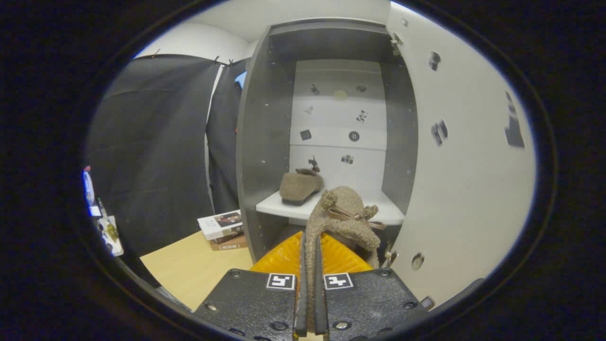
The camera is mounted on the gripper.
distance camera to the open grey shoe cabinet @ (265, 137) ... 37 cm
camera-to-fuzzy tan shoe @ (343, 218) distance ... 15 cm
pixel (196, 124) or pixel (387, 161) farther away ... Pixel (196, 124)
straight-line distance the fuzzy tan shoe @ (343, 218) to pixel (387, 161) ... 39 cm
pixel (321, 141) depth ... 52 cm
